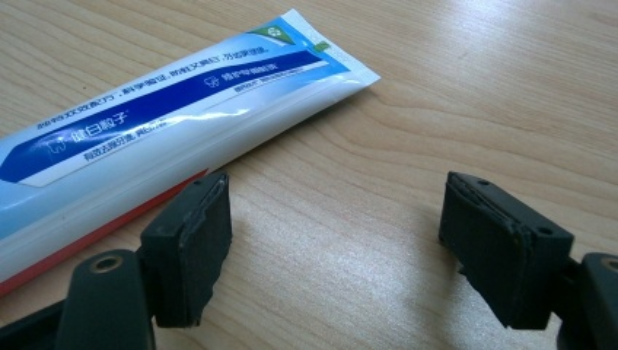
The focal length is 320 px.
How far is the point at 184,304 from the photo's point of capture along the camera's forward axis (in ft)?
0.21

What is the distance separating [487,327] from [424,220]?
0.04 m

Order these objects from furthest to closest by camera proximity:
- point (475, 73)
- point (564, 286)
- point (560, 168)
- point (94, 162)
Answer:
1. point (475, 73)
2. point (560, 168)
3. point (94, 162)
4. point (564, 286)

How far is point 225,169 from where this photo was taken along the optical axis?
119 millimetres

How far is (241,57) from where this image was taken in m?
0.12

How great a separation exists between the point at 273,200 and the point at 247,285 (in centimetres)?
3.0

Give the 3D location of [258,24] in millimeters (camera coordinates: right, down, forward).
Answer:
(-25, -77, 161)

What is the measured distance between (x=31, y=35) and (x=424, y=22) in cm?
19.9

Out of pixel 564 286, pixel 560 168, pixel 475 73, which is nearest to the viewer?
pixel 564 286

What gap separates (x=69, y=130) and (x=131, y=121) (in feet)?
0.05

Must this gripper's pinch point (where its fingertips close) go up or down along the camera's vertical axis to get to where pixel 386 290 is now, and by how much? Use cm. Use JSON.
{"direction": "down", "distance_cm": 2.9}

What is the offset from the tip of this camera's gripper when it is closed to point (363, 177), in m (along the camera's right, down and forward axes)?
(0.012, -0.006, 0.005)

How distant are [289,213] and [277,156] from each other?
0.02 metres

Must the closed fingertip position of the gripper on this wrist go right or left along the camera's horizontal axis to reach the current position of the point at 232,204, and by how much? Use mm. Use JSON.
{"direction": "left", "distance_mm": 36}

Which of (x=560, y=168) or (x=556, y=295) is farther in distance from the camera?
(x=560, y=168)

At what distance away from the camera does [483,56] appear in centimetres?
14.8

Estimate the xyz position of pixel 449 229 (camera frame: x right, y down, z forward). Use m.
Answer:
(0.040, 0.015, 0.088)

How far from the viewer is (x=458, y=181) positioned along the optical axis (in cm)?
8.3

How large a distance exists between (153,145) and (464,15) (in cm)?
16.2

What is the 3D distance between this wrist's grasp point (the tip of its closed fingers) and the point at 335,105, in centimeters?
4.2

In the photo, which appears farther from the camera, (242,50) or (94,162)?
(242,50)

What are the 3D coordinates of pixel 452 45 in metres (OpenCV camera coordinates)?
(0.069, -0.062, 0.152)

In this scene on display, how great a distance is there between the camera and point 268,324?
0.306ft

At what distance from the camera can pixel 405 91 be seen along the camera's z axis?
5.43 inches

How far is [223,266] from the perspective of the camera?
102 mm

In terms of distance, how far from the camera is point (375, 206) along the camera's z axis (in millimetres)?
112
